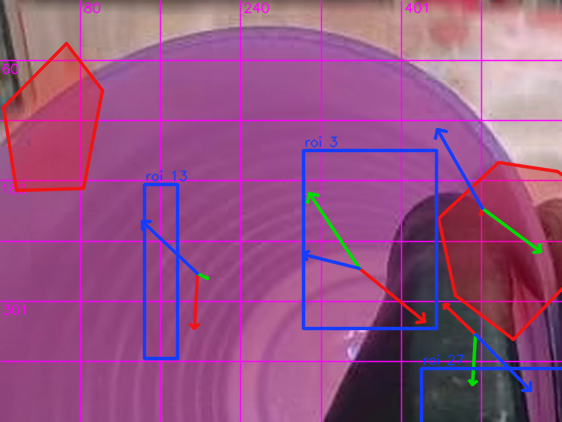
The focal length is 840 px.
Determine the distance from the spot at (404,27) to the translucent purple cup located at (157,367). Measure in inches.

~28.7in.

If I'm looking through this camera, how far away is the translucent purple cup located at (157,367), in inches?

~5.5in.

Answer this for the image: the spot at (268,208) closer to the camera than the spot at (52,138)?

No.

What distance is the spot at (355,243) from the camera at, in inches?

~5.8in.

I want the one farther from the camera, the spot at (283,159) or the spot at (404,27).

The spot at (404,27).

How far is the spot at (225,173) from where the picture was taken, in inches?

~5.1in.

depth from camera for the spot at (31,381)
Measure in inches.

~4.8in.

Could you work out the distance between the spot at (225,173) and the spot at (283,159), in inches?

~0.4in.

